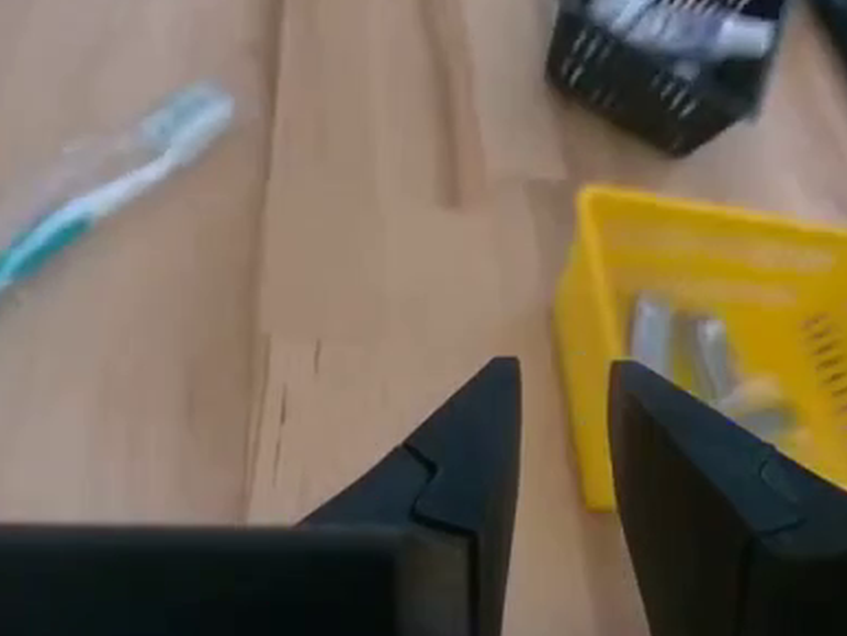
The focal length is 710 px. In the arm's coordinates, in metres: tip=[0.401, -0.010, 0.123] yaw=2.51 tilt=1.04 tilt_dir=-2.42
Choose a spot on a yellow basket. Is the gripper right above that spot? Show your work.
Yellow basket: at (806, 288)
Where the gripper would land: (384, 584)
Offset right in the image ≈ 0.174 m
Offset up in the image ≈ 0.135 m
Image right, in the arm's axes = (cos(yaw), sin(yaw)) = (cos(2.51), sin(2.51)) = (-0.807, 0.590)
Image up, in the arm's axes = (-sin(yaw), cos(yaw)) = (-0.590, -0.807)
Move = offset right × image right + offset up × image up = 0.174 × (-0.807, 0.590) + 0.135 × (-0.590, -0.807) = (-0.220, -0.006) m
New position = tip + move = (0.401, -0.010) + (-0.220, -0.006) = (0.181, -0.016) m
Length of the move = √((-0.220)² + (-0.006)²) = 0.220 m
Lined up (within 0.02 m)? 0.220 ≥ 0.02, so no
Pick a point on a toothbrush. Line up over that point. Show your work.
Toothbrush: at (192, 119)
Where the gripper would land: (384, 584)
Offset right in the image ≈ -0.094 m
Offset up in the image ≈ 0.152 m
Image right, in the arm's axes = (cos(yaw), sin(yaw)) = (cos(2.51), sin(2.51)) = (-0.807, 0.590)
Image up, in the arm's axes = (-sin(yaw), cos(yaw)) = (-0.590, -0.807)
Move = offset right × image right + offset up × image up = -0.094 × (-0.807, 0.590) + 0.152 × (-0.590, -0.807) = (-0.014, -0.178) m
New position = tip + move = (0.401, -0.010) + (-0.014, -0.178) = (0.387, -0.188) m
Length of the move = √((-0.014)² + (-0.178)²) = 0.179 m
Lined up before the move (within 0.02 m)? 0.179 ≥ 0.02, so no
